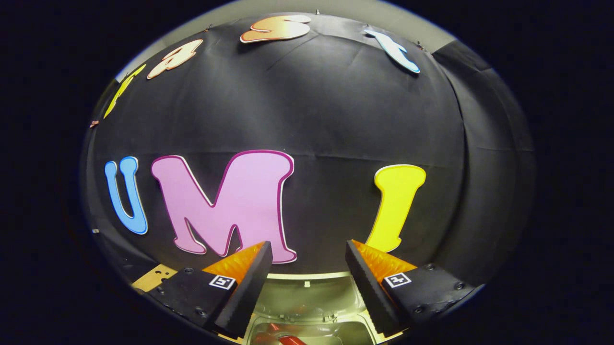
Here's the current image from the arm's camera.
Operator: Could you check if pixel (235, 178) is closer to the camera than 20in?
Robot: yep
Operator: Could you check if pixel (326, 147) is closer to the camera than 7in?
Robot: nope
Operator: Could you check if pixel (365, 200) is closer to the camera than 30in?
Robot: yep
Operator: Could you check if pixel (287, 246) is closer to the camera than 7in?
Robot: nope
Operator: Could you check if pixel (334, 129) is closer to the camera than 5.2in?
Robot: nope
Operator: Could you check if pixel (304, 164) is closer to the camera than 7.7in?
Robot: nope
